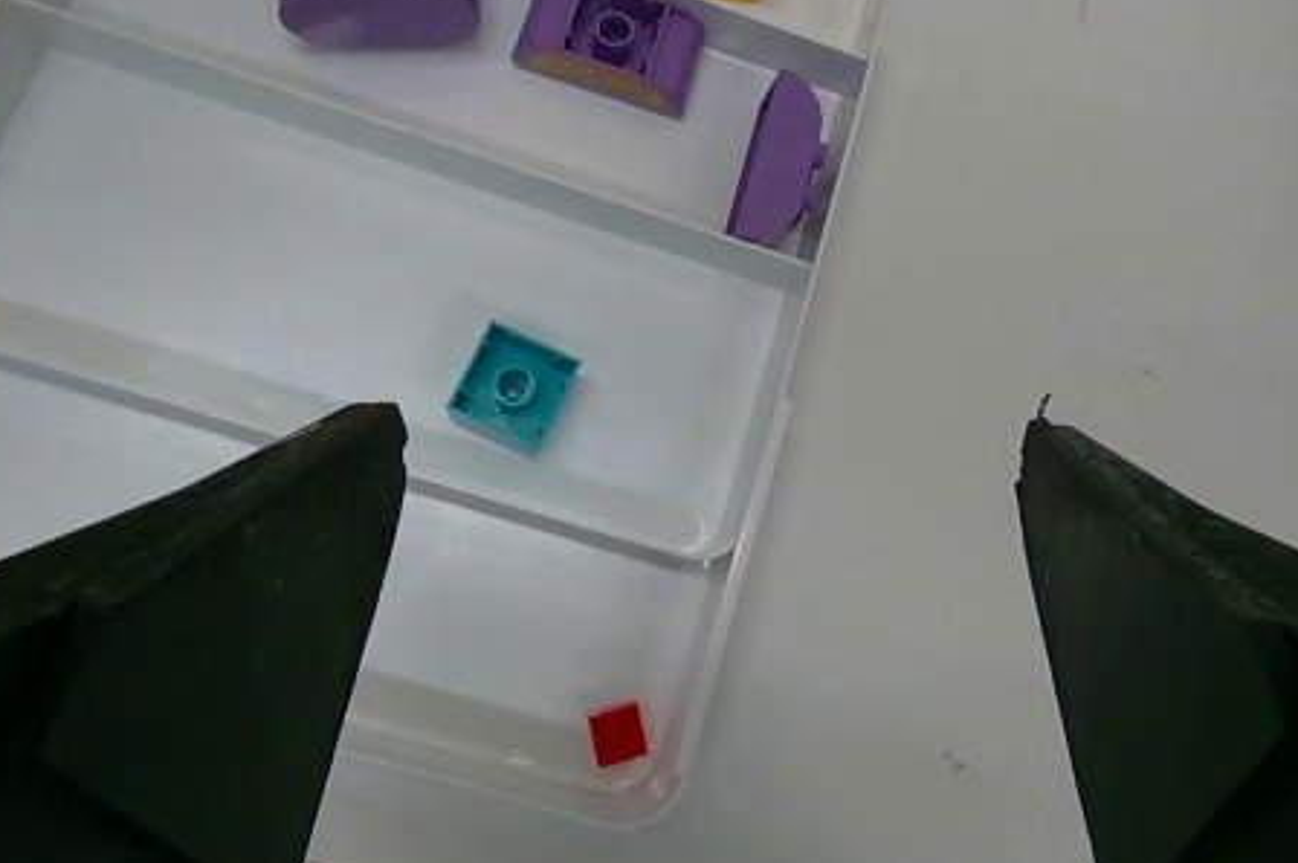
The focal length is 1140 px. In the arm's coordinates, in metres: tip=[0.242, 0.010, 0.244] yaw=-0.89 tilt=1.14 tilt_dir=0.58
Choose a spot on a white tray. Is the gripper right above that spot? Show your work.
White tray: at (172, 215)
Where the gripper would land: (570, 535)
Error right in the image ≈ -0.132 m
Error up in the image ≈ 0.097 m
Image right, in the arm's axes = (cos(yaw), sin(yaw)) = (cos(-0.89), sin(-0.89)) = (0.629, -0.777)
Image up, in the arm's axes = (-sin(yaw), cos(yaw)) = (0.777, 0.629)
Move = error right · image right + error up · image up = -0.132 · (0.629, -0.777) + 0.097 · (0.777, 0.629) = (-0.008, 0.164) m
Goal = tip + move = (0.242, 0.010) + (-0.008, 0.164) = (0.234, 0.174) m
Length of the move = √((-0.008)² + 0.164²) = 0.164 m
Lined up (within 0.02 m)? 0.164 ≥ 0.02, so no
